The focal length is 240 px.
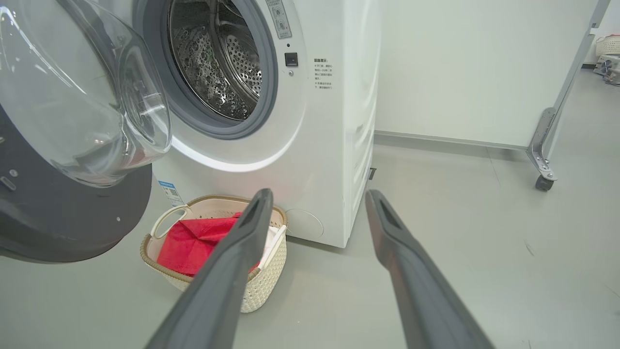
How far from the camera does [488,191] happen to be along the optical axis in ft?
2.62

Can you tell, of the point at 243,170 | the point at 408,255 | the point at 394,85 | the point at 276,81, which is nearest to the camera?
the point at 408,255

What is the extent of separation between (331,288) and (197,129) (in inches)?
19.14

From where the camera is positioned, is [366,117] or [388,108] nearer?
[366,117]

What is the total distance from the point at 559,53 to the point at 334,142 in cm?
80.5

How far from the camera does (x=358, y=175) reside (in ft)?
2.15

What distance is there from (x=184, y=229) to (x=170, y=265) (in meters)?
0.08

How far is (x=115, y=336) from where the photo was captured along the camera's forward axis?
0.49 meters

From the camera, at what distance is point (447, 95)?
0.86 metres

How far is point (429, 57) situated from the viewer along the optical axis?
2.670 ft

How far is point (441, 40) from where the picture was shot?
772 millimetres

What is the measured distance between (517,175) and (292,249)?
863 millimetres

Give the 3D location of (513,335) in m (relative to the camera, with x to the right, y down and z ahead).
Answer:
(0.390, 0.270, 0.438)

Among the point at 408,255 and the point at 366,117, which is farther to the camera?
the point at 366,117

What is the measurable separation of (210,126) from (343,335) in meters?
0.53

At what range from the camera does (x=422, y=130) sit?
969mm

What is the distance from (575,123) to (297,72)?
153.6 cm

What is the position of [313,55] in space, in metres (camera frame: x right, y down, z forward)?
(0.006, -0.215, 0.366)

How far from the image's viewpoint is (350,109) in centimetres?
42.7

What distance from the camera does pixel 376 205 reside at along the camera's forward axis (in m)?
0.10

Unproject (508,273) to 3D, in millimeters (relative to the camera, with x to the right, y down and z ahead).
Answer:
(468, 185, 545)

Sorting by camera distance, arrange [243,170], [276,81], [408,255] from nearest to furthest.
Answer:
1. [408,255]
2. [276,81]
3. [243,170]
